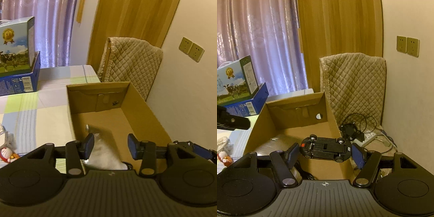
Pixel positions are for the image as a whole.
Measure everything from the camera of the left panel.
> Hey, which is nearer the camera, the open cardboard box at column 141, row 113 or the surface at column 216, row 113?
open cardboard box at column 141, row 113
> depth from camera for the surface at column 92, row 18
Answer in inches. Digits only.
20.3
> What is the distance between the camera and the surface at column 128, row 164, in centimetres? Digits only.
31.7
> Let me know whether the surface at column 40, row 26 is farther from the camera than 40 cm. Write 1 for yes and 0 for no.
1
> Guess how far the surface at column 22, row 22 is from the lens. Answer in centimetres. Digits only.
24.8
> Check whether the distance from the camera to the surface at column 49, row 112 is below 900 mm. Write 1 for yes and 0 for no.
1
